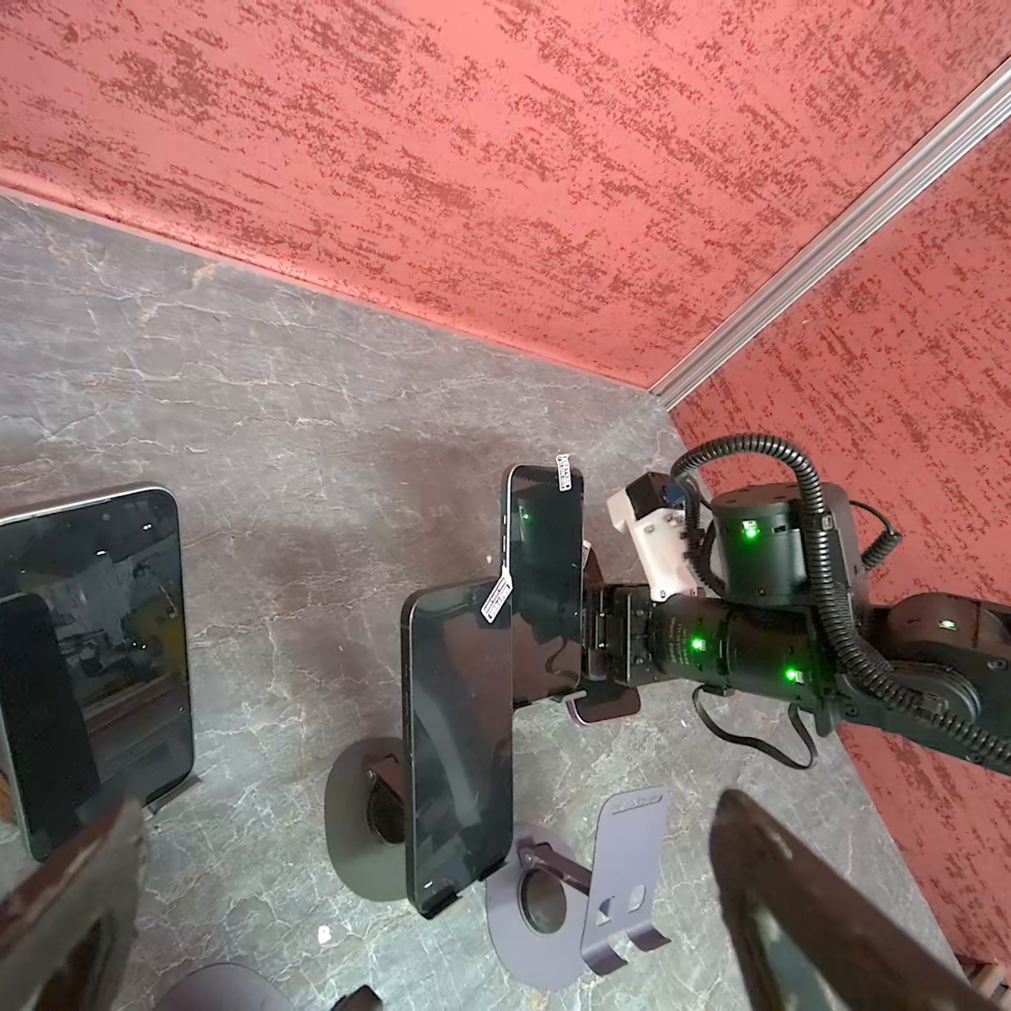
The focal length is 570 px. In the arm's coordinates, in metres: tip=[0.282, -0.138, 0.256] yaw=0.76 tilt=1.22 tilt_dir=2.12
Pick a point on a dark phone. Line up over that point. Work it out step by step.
Dark phone: pixel (455, 647)
Going straight down, the gripper lands at: (150, 946)
Offset right in the image ≈ 0.091 m
Offset up in the image ≈ 0.107 m
Image right, in the arm's axes = (cos(yaw), sin(yaw)) = (cos(0.76), sin(0.76)) = (0.725, 0.689)
Image up, in the arm's axes = (-sin(yaw), cos(yaw)) = (-0.689, 0.725)
Move = offset right · image right + offset up · image up = 0.091 · (0.725, 0.689) + 0.107 · (-0.689, 0.725) = (-0.008, 0.140) m
Goal = tip + move = (0.282, -0.138) + (-0.008, 0.140) = (0.274, 0.002) m
Distance to move = √((-0.008)² + 0.140²) = 0.140 m
Lined up before the move (within 0.02 m)? 0.140 ≥ 0.02, so no
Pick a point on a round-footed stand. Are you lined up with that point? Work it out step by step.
Round-footed stand: pixel (365, 823)
Going straight down, the gripper lands at: (150, 946)
Offset right in the image ≈ 0.103 m
Offset up in the image ≈ 0.057 m
Image right, in the arm's axes = (cos(yaw), sin(yaw)) = (cos(0.76), sin(0.76)) = (0.725, 0.689)
Image up, in the arm's axes = (-sin(yaw), cos(yaw)) = (-0.689, 0.725)
Move = offset right · image right + offset up · image up = 0.103 · (0.725, 0.689) + 0.057 · (-0.689, 0.725) = (0.035, 0.112) m
Goal = tip + move = (0.282, -0.138) + (0.035, 0.112) = (0.317, -0.026) m
Distance to move = √(0.035² + 0.112²) = 0.117 m
Lined up (within 0.02 m)? 0.117 ≥ 0.02, so no
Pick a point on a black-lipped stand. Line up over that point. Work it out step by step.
Black-lipped stand: pixel (562, 907)
Going straight down, the gripper lands at: (150, 946)
Offset right in the image ≈ 0.246 m
Offset up in the image ≈ 0.025 m
Image right, in the arm's axes = (cos(yaw), sin(yaw)) = (cos(0.76), sin(0.76)) = (0.725, 0.689)
Image up, in the arm's axes = (-sin(yaw), cos(yaw)) = (-0.689, 0.725)
Move = offset right · image right + offset up · image up = 0.246 · (0.725, 0.689) + 0.025 · (-0.689, 0.725) = (0.161, 0.188) m
Goal = tip + move = (0.282, -0.138) + (0.161, 0.188) = (0.443, 0.050) m
Distance to move = √(0.161² + 0.188²) = 0.248 m
Lined up before the move (within 0.02 m)? 0.248 ≥ 0.02, so no
